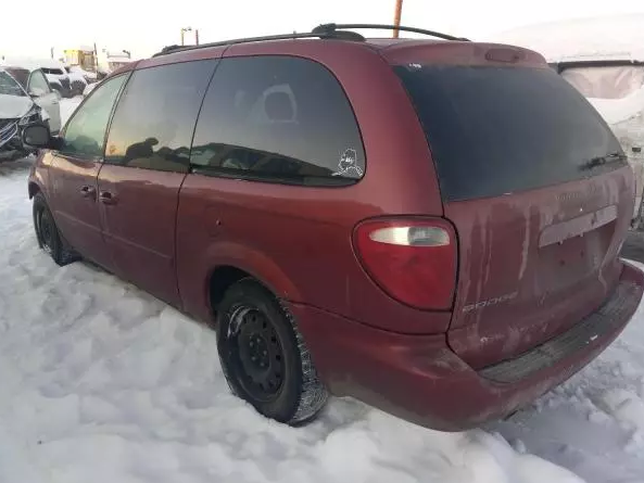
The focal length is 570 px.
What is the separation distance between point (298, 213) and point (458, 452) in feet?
3.90

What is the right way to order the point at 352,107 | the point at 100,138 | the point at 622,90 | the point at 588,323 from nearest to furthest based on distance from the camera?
1. the point at 352,107
2. the point at 588,323
3. the point at 100,138
4. the point at 622,90

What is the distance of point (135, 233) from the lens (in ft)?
10.5

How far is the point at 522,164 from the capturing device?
7.03 feet

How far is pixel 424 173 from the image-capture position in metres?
1.90

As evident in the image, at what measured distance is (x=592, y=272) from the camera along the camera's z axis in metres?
2.46

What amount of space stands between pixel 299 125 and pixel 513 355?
47.7 inches

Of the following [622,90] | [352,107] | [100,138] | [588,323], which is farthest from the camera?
[622,90]

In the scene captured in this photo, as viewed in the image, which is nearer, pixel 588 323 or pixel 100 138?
pixel 588 323

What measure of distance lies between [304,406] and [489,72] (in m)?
1.60

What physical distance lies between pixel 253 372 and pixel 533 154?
1.57m

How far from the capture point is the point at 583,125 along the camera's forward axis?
8.39 feet

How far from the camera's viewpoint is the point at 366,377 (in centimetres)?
208

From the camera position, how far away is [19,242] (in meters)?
5.37

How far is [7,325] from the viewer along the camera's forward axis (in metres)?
3.59

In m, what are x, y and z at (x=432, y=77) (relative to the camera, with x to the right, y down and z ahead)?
(0.41, -0.61, 2.11)

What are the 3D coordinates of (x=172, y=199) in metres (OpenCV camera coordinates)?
(-0.74, -0.21, 2.83)

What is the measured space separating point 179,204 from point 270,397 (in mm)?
1018

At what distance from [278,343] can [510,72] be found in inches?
60.1

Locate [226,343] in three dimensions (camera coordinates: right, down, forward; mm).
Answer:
(-464, 496, 2776)

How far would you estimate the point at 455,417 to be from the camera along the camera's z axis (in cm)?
197

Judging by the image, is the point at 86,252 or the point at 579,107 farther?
the point at 86,252

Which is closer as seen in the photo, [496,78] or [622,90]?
[496,78]
